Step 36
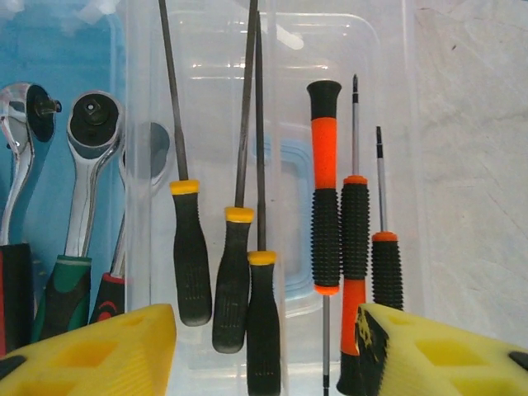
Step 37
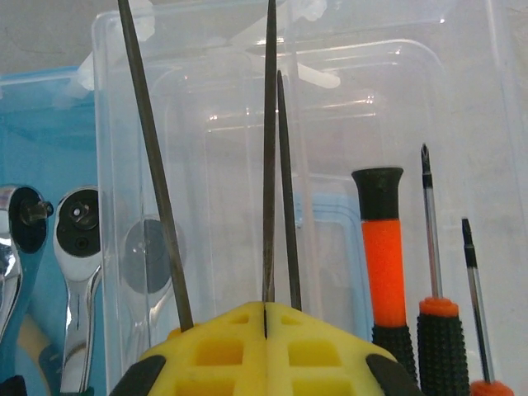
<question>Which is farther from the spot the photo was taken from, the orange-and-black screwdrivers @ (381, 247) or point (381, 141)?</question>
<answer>point (381, 141)</answer>
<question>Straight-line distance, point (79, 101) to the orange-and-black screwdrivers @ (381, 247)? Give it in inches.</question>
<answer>6.2</answer>
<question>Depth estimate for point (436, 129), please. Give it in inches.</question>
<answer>8.5</answer>
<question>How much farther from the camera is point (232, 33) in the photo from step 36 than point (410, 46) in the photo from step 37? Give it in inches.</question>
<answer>1.9</answer>
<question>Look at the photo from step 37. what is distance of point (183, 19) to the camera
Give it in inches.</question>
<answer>9.4</answer>
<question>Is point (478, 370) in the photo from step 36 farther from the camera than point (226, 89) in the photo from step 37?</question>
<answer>no</answer>
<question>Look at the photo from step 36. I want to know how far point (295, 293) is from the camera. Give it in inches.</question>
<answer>10.1</answer>
